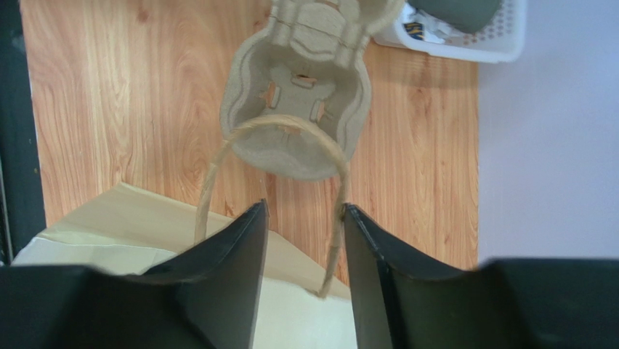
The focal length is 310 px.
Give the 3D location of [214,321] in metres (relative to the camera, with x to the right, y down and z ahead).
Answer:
(-0.021, 0.034, 0.071)

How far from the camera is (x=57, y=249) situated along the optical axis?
13.5 centimetres

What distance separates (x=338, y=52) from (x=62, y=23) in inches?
13.05

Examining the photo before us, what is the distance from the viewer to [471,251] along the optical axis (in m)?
0.64

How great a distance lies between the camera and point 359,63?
21.4cm

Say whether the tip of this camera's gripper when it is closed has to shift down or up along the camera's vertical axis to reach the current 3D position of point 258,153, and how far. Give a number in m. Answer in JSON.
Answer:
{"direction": "up", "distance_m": 0.032}

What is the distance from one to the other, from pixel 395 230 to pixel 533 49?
0.38 metres

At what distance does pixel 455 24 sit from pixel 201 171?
17.44 inches

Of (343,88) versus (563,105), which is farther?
(563,105)

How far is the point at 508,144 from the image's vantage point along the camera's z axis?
1.872ft

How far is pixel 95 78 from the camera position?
14.20 inches

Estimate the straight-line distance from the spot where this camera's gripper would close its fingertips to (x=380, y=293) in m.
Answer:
0.08

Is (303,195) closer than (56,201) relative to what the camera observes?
No

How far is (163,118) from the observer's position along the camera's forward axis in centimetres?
39.2

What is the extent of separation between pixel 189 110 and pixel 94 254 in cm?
29.4

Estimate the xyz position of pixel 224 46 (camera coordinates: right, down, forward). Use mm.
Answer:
(-109, -167, 417)

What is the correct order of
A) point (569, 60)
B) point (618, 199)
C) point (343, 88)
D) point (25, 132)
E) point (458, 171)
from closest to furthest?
point (343, 88) → point (25, 132) → point (618, 199) → point (569, 60) → point (458, 171)

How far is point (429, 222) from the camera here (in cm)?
58.4

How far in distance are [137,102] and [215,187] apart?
0.14 metres

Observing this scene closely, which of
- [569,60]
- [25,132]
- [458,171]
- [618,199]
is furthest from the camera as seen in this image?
[458,171]

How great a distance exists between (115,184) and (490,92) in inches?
25.38

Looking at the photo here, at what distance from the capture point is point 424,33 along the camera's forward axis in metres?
0.47

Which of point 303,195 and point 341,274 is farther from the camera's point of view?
point 341,274

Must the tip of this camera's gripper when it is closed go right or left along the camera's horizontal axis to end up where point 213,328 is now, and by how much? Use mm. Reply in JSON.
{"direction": "left", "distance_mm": 20}

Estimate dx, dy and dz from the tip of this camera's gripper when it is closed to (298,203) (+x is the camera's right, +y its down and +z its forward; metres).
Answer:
(-0.010, 0.030, 0.325)

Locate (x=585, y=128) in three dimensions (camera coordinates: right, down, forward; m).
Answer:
(0.416, -0.065, 0.462)

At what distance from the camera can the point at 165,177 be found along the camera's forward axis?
1.303 ft
